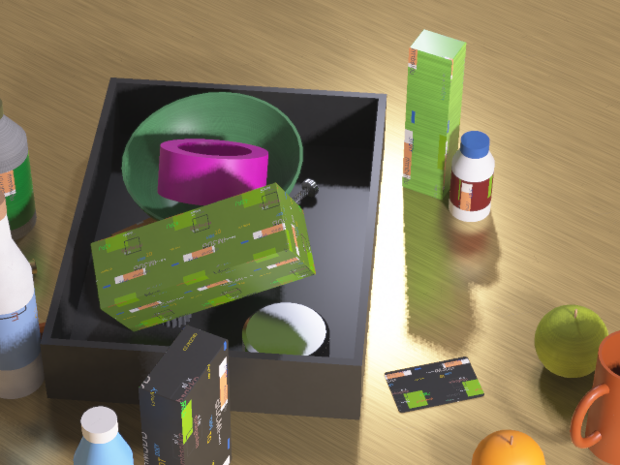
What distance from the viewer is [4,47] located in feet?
7.260

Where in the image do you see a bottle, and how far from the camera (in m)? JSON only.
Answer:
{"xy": [472, 178], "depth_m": 1.958}

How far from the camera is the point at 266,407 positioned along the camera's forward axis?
1795mm

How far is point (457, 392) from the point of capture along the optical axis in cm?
182.1

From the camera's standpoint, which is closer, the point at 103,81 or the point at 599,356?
the point at 599,356

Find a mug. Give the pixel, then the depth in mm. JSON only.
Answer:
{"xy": [602, 406], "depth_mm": 1721}

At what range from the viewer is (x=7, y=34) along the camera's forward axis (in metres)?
2.232

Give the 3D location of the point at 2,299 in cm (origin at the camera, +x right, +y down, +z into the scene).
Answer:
(-27.9, 6.1, 172.2)

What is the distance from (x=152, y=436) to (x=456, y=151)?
51.1cm

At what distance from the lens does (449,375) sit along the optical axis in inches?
72.33

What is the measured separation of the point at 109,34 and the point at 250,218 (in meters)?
0.530

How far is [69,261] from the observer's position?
72.58 inches

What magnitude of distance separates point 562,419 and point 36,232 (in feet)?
1.918

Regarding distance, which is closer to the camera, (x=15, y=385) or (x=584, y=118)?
(x=15, y=385)

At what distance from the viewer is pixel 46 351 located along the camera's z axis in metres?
1.768

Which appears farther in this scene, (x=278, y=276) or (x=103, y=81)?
(x=103, y=81)

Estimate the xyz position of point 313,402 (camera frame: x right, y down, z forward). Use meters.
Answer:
(0.003, 0.160, 1.784)

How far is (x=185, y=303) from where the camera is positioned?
6.017ft

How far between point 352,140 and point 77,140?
304mm
